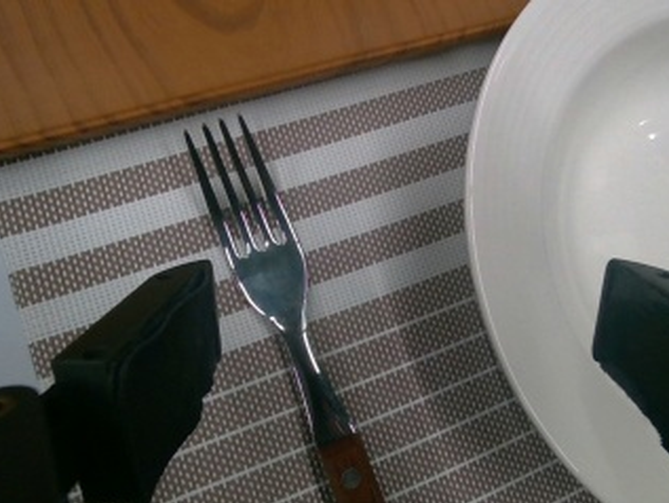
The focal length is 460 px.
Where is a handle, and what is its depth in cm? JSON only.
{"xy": [345, 461], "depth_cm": 14.5}
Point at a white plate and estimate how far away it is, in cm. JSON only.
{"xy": [640, 157], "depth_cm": 17.4}
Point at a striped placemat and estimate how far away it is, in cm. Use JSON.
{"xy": [100, 218], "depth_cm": 14.6}
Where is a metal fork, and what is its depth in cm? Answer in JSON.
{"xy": [264, 254], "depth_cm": 15.2}
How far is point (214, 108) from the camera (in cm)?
15.6
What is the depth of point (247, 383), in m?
0.148
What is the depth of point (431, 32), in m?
0.171
